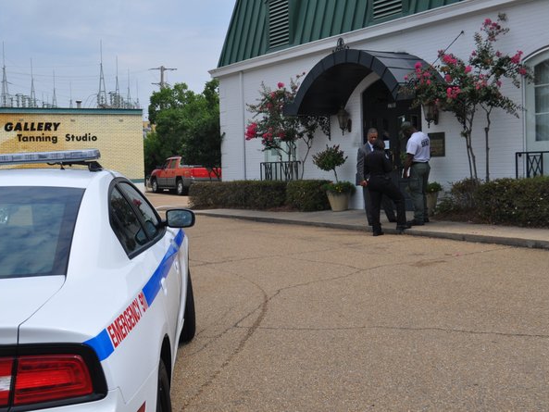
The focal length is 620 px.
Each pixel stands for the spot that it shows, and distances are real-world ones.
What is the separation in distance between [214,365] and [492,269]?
181 inches

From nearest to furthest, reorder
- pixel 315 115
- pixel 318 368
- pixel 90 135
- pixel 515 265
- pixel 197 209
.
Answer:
pixel 318 368 < pixel 515 265 < pixel 315 115 < pixel 197 209 < pixel 90 135

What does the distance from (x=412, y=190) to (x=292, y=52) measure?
7.53 meters

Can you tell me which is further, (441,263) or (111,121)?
(111,121)

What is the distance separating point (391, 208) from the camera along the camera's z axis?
40.8 ft

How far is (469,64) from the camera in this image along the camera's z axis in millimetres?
12501

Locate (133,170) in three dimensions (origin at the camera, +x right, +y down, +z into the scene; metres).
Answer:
(-7.32, -1.83, 32.01)

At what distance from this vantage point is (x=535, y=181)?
10737 millimetres

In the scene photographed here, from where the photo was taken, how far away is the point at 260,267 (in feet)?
28.9

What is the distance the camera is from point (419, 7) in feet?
46.7

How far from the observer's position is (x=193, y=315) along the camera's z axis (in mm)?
5323

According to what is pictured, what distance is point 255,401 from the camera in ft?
13.1

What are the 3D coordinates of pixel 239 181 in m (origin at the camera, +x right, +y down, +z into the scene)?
(-1.06, -0.73, 18.61)

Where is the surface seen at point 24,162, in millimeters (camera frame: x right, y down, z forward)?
(-1601, -279, 3938)

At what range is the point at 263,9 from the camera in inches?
768

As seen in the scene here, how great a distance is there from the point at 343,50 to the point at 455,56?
249 cm

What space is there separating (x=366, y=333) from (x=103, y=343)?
3.52 meters

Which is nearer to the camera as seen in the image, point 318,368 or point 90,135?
point 318,368

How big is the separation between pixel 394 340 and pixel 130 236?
2.68 meters

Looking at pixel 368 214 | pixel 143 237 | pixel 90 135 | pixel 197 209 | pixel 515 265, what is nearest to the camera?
pixel 143 237

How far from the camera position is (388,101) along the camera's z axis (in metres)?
15.5

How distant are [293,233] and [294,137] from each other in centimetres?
523

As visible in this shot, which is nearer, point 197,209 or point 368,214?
point 368,214
